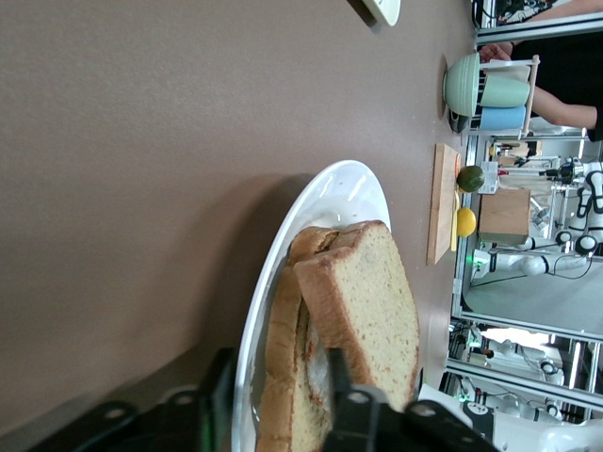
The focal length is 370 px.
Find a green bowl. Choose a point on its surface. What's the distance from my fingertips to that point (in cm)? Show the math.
Where the fingertips would meet: pixel (281, 368), depth ≈ 16.4 cm
Green bowl: pixel (462, 79), depth ≈ 68.9 cm
Ahead = object depth - fingertip depth = 68.9 - 16.4 = 52.5 cm
Right of the fingertips ≈ 31.0 cm
Down from the fingertips ≈ -34.9 cm
Straight-line distance = sqrt(ahead^2 + right^2 + down^2) = sqrt(52.5^2 + 31.0^2 + (-34.9)^2) = 70.3 cm
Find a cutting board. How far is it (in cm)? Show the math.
Location: (445, 181)
Opposite edges: (438, 260), (448, 146)
Apparent span = sqrt((448 - 438)^2 + (260 - 146)^2) = 114 px
Real span ≈ 23.9 cm
Depth = focal length * real span / apparent span = 370 * 23.9 / 114 = 77.6 cm
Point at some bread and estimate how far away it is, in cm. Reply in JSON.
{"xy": [354, 287], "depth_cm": 18.3}
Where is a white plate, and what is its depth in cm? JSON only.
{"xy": [344, 197], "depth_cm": 24.3}
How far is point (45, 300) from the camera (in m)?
0.104
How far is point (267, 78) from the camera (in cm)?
19.1
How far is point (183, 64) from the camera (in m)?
0.141
